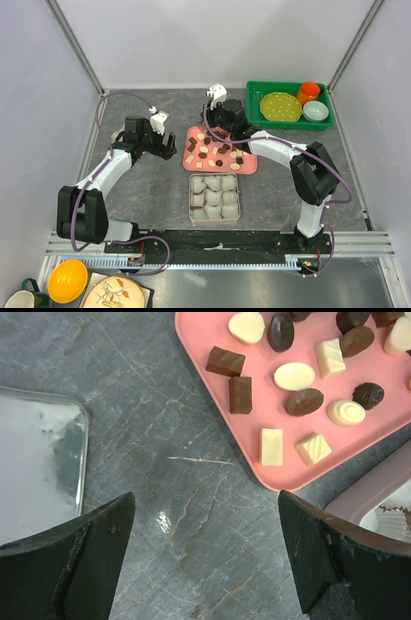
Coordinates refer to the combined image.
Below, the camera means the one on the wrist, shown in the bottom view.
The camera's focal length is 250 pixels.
What's the lateral misalignment of the silver lid at (39,459) relative to the jaws?
[A] 16.1 cm to the left [B] 16.1 cm to the right
=> A
Would the silver lid at (39,459) remain out ahead of the end effector after it moves 5.6 cm forward?
[A] Yes [B] No
=> A
